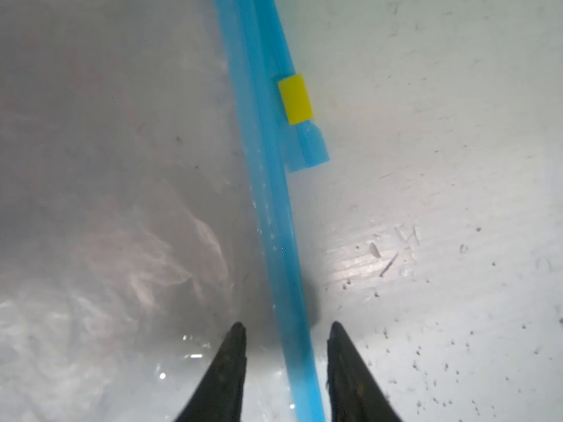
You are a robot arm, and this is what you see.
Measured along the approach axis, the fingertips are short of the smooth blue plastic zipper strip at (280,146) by 27 mm.
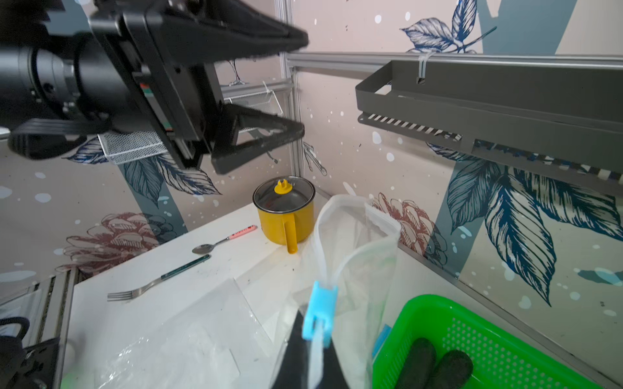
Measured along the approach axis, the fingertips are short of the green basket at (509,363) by 123 mm.
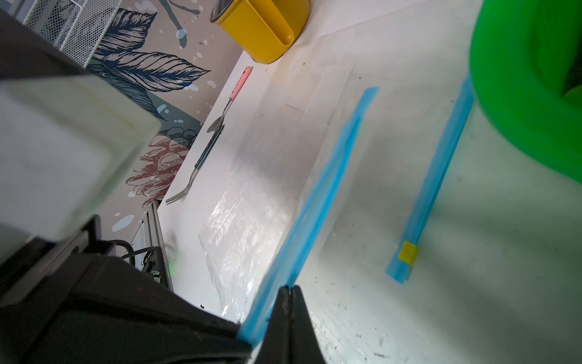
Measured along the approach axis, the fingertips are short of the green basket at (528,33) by 35 mm.
